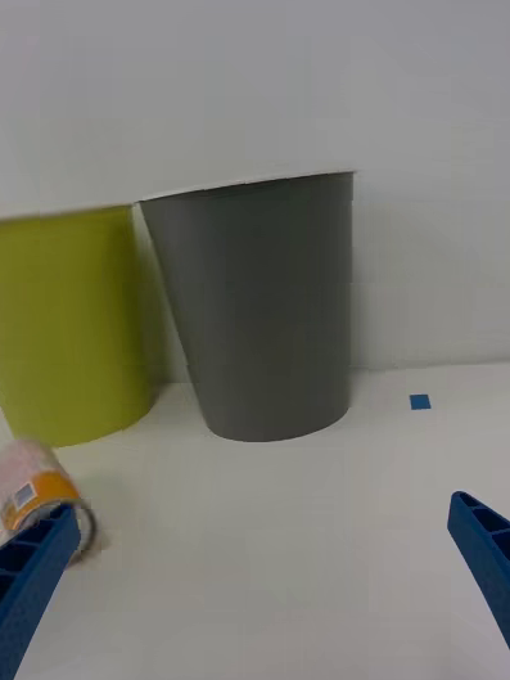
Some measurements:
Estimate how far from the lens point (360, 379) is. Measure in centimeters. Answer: Approximately 58.7 cm.
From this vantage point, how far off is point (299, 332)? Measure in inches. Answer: Approximately 17.2 in.
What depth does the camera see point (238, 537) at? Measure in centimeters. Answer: Approximately 33.3 cm.
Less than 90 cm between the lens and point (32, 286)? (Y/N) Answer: Y.
